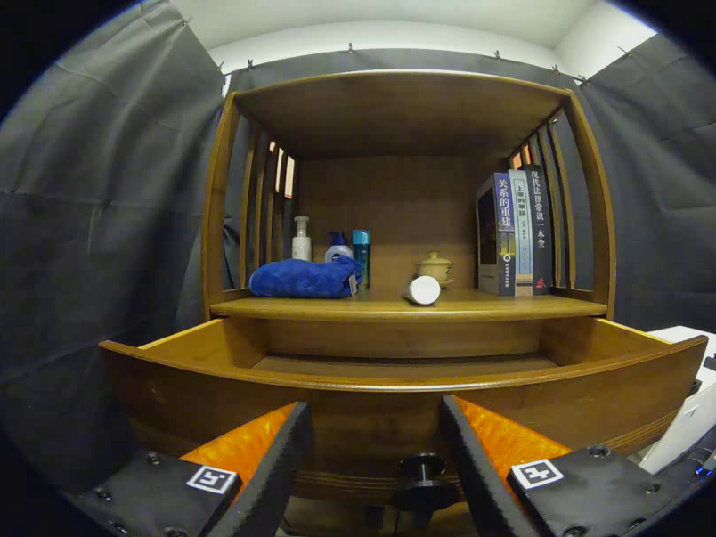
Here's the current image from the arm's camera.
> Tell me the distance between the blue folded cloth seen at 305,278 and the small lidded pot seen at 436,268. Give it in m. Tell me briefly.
About 0.282 m.
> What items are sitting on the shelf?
Bottles, blue cloth, lidded pot, white cup-like object, books
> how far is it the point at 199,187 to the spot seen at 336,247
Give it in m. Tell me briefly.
0.794 m or so.
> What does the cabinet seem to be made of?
Brown wood
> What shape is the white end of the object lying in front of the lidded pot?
It looks round.
